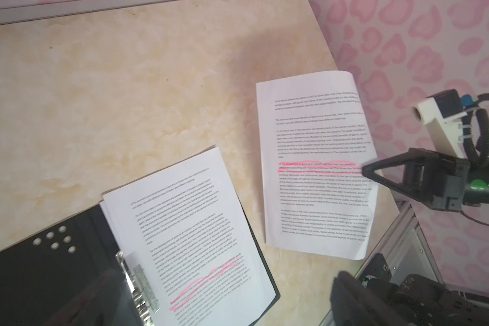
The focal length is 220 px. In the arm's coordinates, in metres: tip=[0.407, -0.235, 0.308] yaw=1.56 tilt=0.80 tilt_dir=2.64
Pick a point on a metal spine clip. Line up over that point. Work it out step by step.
Metal spine clip: pixel (138, 297)
Where the gripper would land: (139, 231)
Gap right in the image ≈ 0.004 m
Gap up in the image ≈ -0.089 m
Image right, in the arm's axes = (cos(yaw), sin(yaw)) = (cos(1.56), sin(1.56)) = (0.011, 1.000)
Image up, in the arm's axes = (-sin(yaw), cos(yaw)) = (-1.000, 0.011)
Move = gap right · image right + gap up · image up = 0.004 · (0.011, 1.000) + (-0.089) · (-1.000, 0.011) = (0.089, 0.003) m
Target = tip + move = (0.407, -0.235) + (0.089, 0.003) = (0.496, -0.232) m
Distance to move = √(0.089² + 0.003²) = 0.089 m
Lined up already (within 0.02 m)? 0.089 ≥ 0.02, so no
